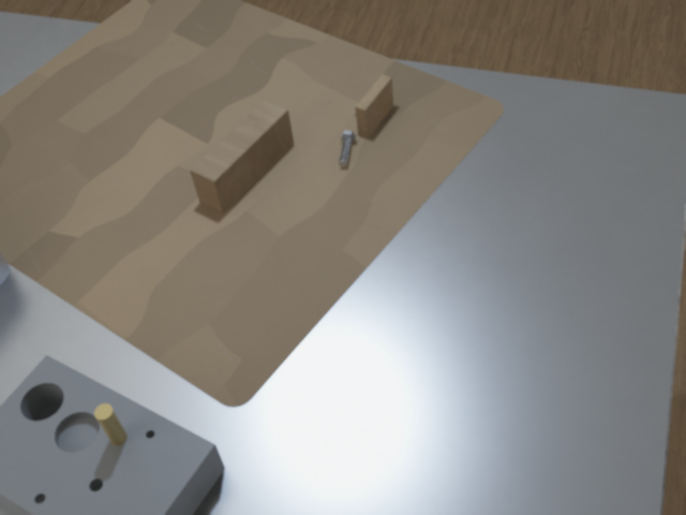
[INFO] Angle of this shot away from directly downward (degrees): 40 deg
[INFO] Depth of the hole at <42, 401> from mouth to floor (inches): 1.2 in
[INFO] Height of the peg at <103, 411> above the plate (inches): 1.4 in
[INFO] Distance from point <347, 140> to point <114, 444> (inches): 13.9 in
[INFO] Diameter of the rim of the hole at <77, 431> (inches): 1.2 in
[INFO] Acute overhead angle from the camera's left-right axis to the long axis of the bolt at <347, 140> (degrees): 82 deg
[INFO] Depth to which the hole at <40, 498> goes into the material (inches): 0.2 in
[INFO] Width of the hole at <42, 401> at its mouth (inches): 1.2 in
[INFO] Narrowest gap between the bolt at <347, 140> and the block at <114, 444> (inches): 11.4 in
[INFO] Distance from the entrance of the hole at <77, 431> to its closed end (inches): 0.3 in
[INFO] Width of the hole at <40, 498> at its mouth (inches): 0.3 in
